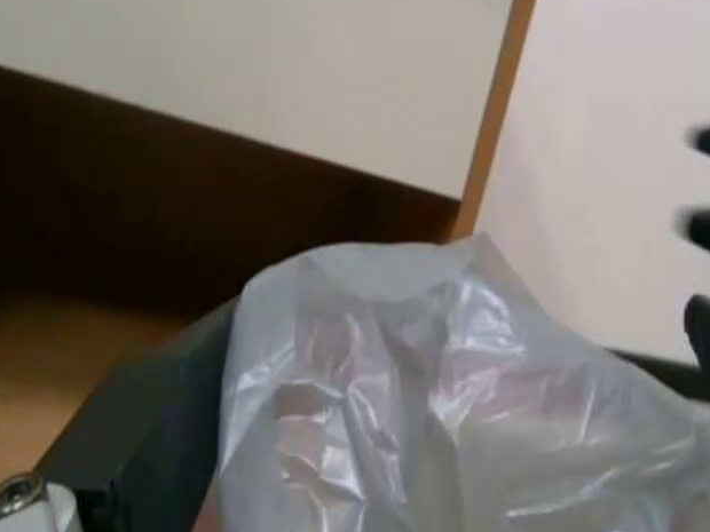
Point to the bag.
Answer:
(442,463)

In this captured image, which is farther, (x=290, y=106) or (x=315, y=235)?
(x=315, y=235)

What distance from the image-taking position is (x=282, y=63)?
0.307m

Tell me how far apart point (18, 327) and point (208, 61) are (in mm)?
305

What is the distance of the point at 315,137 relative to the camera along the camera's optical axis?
32.4 cm

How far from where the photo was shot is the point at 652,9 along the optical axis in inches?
26.29

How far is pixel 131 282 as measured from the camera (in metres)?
0.586

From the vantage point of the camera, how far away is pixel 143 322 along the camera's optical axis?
54.3 cm

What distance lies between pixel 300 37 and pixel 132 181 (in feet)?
1.223

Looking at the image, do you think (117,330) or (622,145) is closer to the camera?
(117,330)

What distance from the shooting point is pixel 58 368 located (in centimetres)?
47.1

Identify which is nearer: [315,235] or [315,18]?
[315,18]

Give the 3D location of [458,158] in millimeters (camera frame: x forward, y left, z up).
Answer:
(337, -63, 49)

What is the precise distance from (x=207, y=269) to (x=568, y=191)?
0.468m

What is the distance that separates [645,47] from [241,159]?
509 millimetres

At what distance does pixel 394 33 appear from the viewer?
12.13 inches

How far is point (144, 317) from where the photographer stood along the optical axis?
54.9 cm

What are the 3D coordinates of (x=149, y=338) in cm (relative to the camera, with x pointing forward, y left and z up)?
(52.8, 18.4, -5.0)
